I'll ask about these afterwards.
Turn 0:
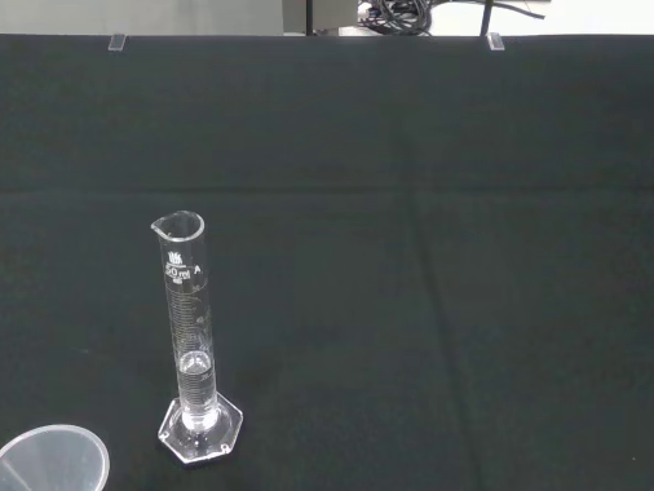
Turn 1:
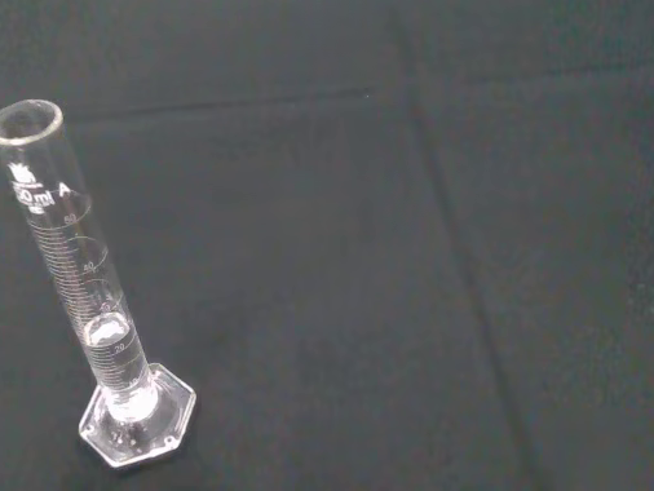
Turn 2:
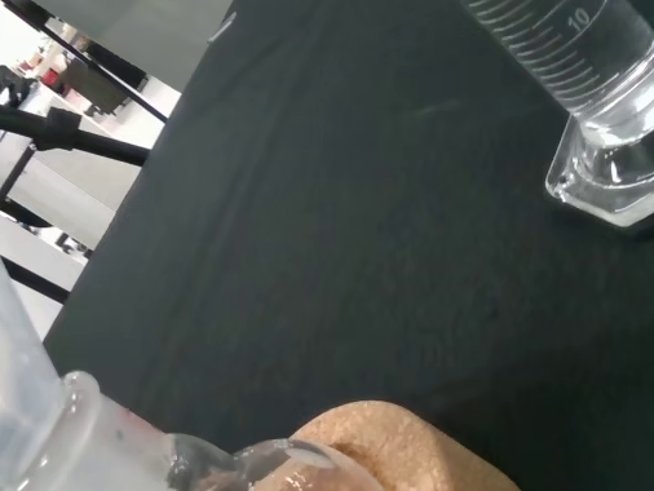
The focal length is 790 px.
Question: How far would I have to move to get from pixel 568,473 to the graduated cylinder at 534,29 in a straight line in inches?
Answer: 3.8 in.

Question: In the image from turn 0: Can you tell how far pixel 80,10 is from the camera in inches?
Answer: 51.3 in.

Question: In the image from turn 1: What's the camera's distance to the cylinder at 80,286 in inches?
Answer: 13.2 in.

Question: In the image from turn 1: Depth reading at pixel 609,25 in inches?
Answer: 26.9 in.

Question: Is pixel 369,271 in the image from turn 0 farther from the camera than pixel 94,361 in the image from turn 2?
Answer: Yes.

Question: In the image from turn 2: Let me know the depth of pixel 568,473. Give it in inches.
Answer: 6.5 in.

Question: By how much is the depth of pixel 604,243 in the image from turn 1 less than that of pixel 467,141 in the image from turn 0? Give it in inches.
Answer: 14.8 in.

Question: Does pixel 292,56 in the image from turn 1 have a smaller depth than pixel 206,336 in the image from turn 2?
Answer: No.

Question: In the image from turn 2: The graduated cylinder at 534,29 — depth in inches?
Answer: 7.0 in.

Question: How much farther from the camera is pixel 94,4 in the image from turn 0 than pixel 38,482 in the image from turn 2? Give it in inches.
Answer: 46.4 in.

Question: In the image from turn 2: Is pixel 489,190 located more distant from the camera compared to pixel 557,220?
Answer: Yes.

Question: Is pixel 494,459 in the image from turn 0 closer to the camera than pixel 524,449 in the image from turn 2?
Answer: No.

